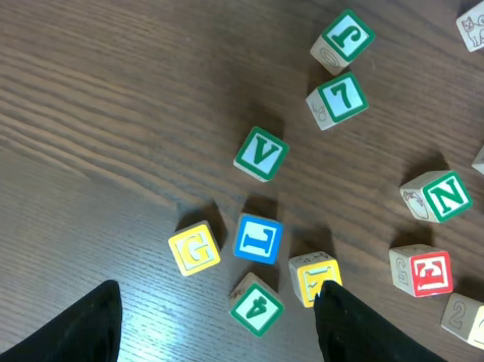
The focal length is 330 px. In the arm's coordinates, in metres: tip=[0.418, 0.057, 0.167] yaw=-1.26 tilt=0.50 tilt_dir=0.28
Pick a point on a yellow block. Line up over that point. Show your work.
Yellow block: pixel (195, 248)
Where the gripper would land: (211, 238)
Offset right in the picture ≈ -0.011 m
Offset up in the picture ≈ -0.007 m
Picture right, in the arm's axes = (cos(yaw), sin(yaw)) = (cos(-1.26), sin(-1.26)) = (0.306, -0.952)
Picture up, in the arm's axes = (-sin(yaw), cos(yaw)) = (0.952, 0.306)
Move = offset right × picture right + offset up × picture up = -0.011 × (0.306, -0.952) + (-0.007) × (0.952, 0.306) = (-0.010, 0.008) m
Target = tip + move = (0.418, 0.057) + (-0.010, 0.008) = (0.408, 0.065) m
Length of the move = √((-0.010)² + 0.008²) = 0.013 m
Lined up to begin with (within 0.02 m)? 0.013 < 0.02, so yes
